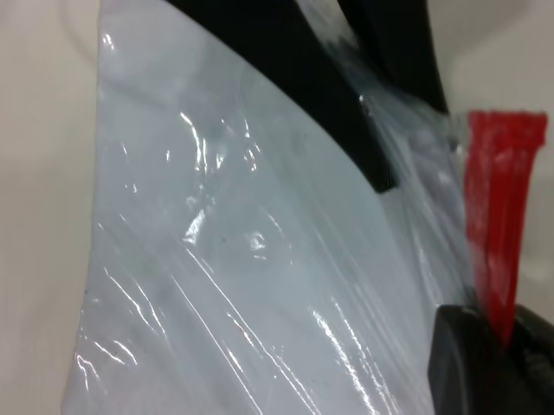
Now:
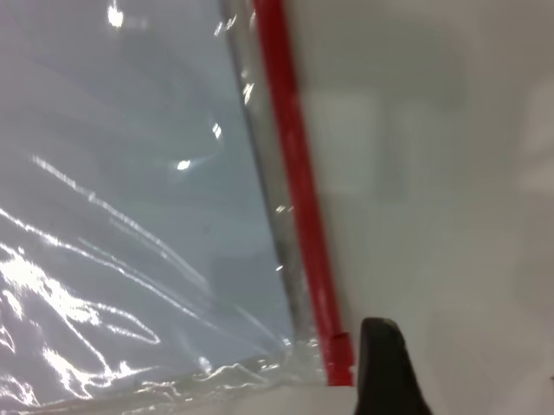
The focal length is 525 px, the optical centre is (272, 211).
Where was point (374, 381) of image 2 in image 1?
on the gripper
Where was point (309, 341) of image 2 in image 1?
out of view
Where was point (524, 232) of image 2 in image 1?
out of view
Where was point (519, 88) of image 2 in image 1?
out of view
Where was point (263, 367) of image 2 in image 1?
out of view
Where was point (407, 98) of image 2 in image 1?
out of view
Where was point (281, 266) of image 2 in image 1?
out of view
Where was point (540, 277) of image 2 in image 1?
out of view
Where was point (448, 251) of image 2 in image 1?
out of view
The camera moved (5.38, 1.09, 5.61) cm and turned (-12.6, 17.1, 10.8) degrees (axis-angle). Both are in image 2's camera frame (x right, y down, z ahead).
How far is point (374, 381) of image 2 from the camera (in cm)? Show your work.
Match in image 1: it moves with the camera, so can't triangulate
Depth by eye ≈ 9.6 cm
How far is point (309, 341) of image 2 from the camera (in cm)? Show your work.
Match in image 1: out of view, so can't triangulate
Depth by eye ≈ 19.5 cm
